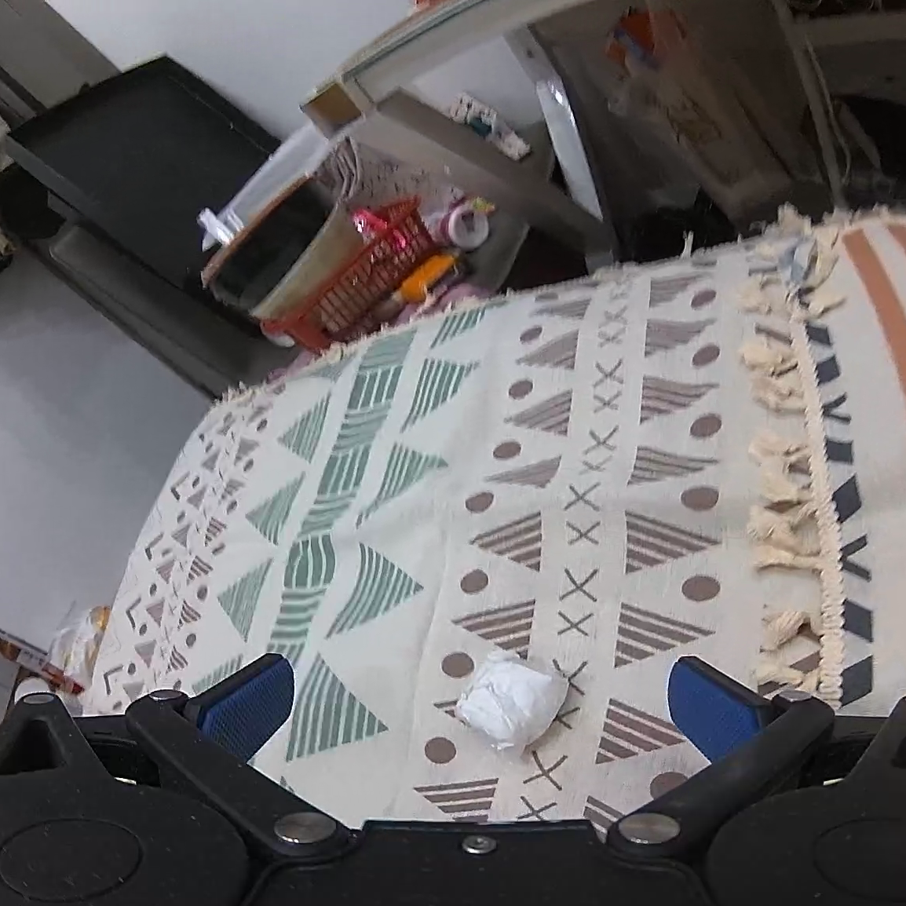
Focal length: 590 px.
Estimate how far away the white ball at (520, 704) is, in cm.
26.3
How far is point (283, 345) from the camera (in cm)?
77.4
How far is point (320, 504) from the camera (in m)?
0.44
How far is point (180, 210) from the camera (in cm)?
62.8
